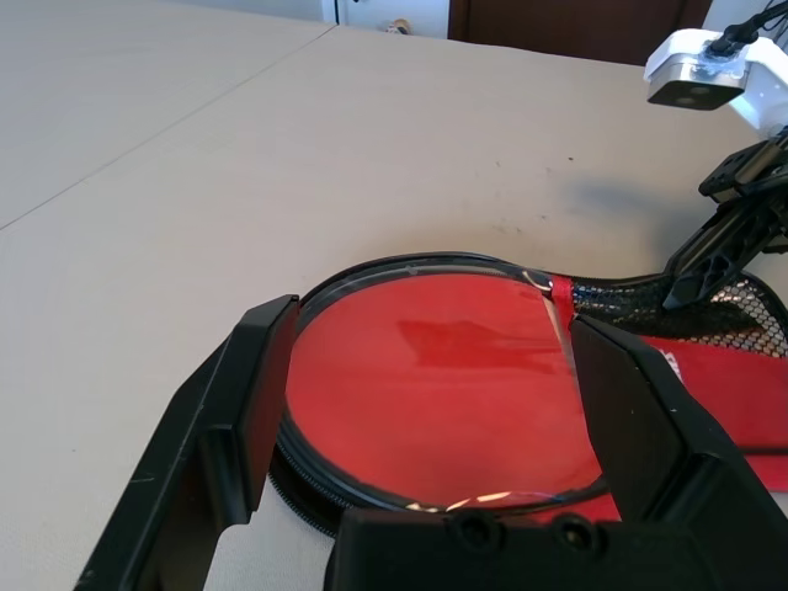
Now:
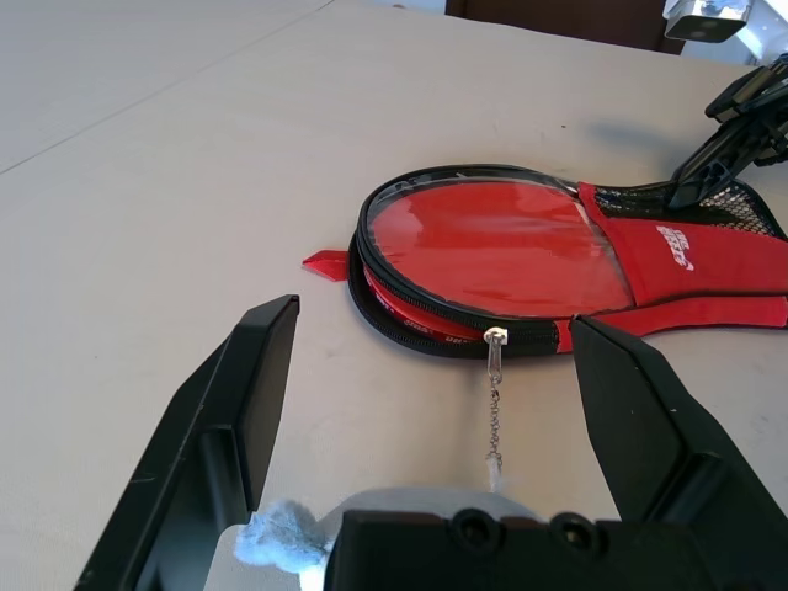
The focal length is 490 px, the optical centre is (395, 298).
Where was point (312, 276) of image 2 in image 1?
hidden
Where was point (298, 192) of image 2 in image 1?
[231, 295]
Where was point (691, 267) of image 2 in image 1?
hidden
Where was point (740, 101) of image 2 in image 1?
[744, 181]
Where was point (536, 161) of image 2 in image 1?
[508, 241]
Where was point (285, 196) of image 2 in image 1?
[215, 301]
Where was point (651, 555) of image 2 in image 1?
on the gripper
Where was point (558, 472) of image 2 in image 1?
out of view
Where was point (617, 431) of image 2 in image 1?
on the gripper
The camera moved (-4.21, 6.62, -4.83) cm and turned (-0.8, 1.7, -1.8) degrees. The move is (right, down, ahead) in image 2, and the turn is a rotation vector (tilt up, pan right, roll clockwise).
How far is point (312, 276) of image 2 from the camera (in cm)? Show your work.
In image 1: hidden, so can't triangulate
Estimated depth ≈ 29.1 cm
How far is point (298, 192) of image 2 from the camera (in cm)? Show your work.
In image 1: (231, 295)
Lens distortion: small
With the camera's turn undone = (231, 295) rotated by (0.8, -1.7, 1.8) degrees = (215, 283)
Parallax in y = 283 - 192 = 91 px
Pixels from centre = 283 - 298 = -15 px
Depth = (focal length × move down - pixels from centre × move ahead) / parallax = (490 × 6.62 - (-15) × (-4.83)) / 91 = (3243.8 - 72.45) / 91 = 3171.35 / 91 = 34.9 cm
